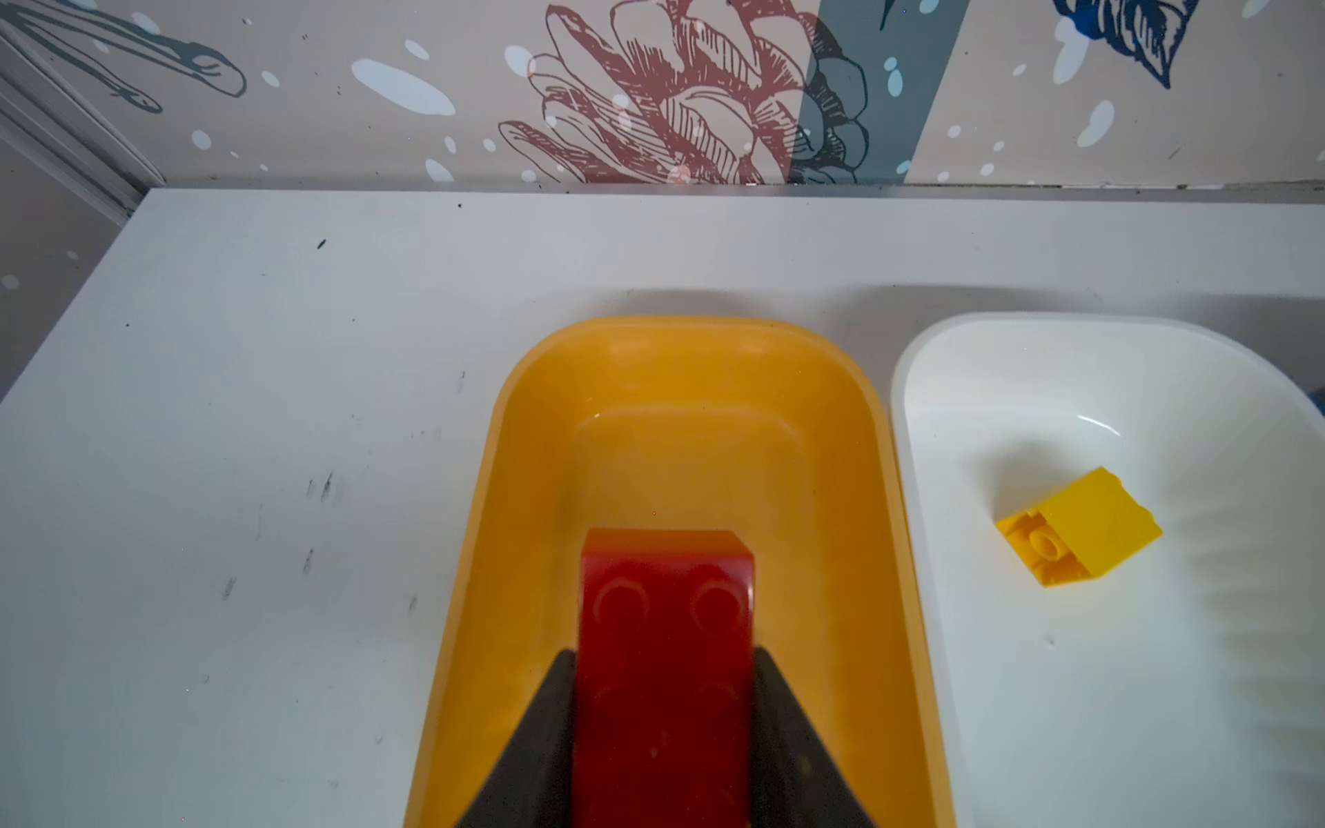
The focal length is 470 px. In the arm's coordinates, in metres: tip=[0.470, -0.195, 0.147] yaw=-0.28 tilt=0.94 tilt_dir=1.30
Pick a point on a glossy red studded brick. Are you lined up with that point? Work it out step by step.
Glossy red studded brick: pixel (665, 646)
Spot straight below the gripper: (660, 667)
Error right in the picture ≈ 0.001 m
Error up in the picture ≈ 0.003 m
Picture right, in the arm's axes = (cos(yaw), sin(yaw)) = (cos(-0.28), sin(-0.28)) = (0.961, -0.276)
Picture up, in the arm's axes = (-sin(yaw), cos(yaw)) = (0.276, 0.961)
Move = error right × picture right + error up × picture up = 0.001 × (0.961, -0.276) + 0.003 × (0.276, 0.961) = (0.002, 0.003) m
Target = tip + move = (0.470, -0.195) + (0.002, 0.003) = (0.472, -0.192) m
Length of the move = √(0.002² + 0.003²) = 0.004 m
Lined up (within 0.02 m)? 0.004 < 0.02, so yes
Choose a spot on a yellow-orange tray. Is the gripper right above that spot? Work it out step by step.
Yellow-orange tray: pixel (502, 443)
Spot straight below the gripper: (660, 667)
Error right in the picture ≈ -0.066 m
Error up in the picture ≈ 0.077 m
Picture right, in the arm's axes = (cos(yaw), sin(yaw)) = (cos(-0.28), sin(-0.28)) = (0.961, -0.276)
Picture up, in the arm's axes = (-sin(yaw), cos(yaw)) = (0.276, 0.961)
Move = error right × picture right + error up × picture up = -0.066 × (0.961, -0.276) + 0.077 × (0.276, 0.961) = (-0.042, 0.092) m
Target = tip + move = (0.470, -0.195) + (-0.042, 0.092) = (0.428, -0.103) m
Length of the move = √((-0.042)² + 0.092²) = 0.101 m
Lined up (within 0.02 m)? 0.101 ≥ 0.02, so no
